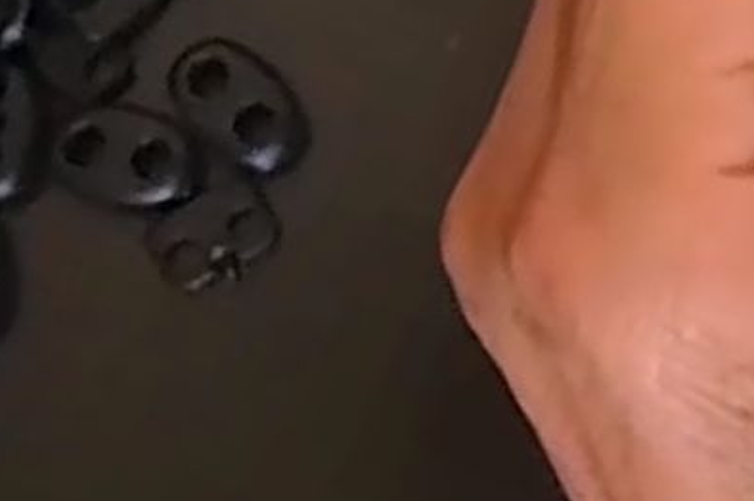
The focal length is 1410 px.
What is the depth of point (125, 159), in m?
0.206
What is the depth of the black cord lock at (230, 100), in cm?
21.1
